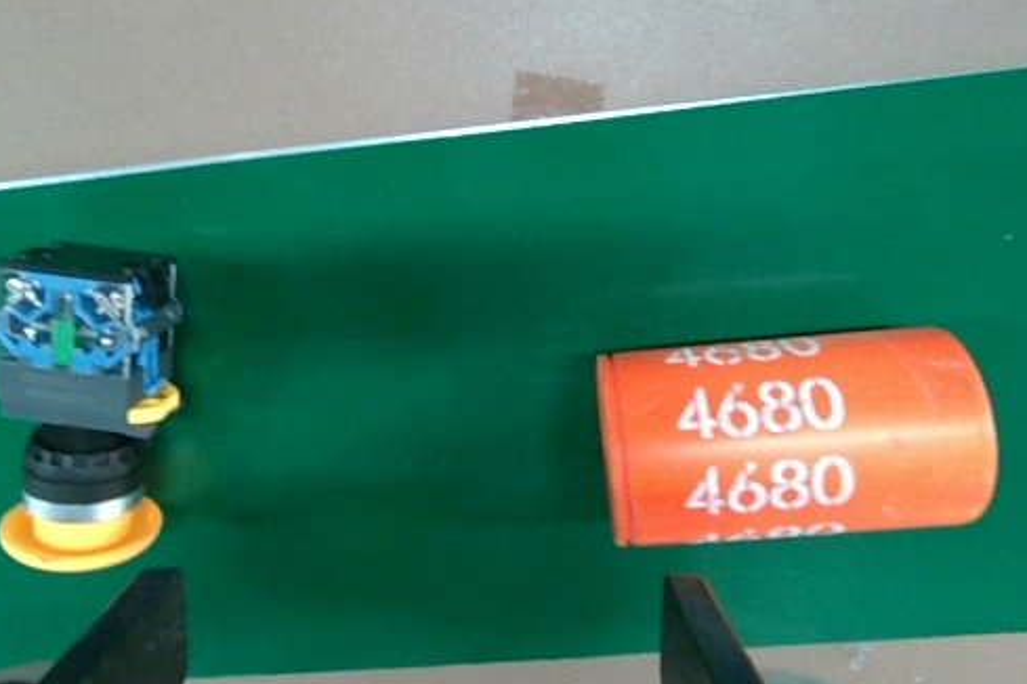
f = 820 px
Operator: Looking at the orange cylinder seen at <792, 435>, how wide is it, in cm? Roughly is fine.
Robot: approximately 4 cm
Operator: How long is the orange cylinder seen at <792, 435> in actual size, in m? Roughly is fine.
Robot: approximately 0.08 m
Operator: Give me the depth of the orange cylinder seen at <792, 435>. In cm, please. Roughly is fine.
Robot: approximately 18 cm
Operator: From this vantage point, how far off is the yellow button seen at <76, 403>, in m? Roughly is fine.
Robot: approximately 0.20 m
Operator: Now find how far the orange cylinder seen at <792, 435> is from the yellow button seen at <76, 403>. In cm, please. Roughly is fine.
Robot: approximately 17 cm
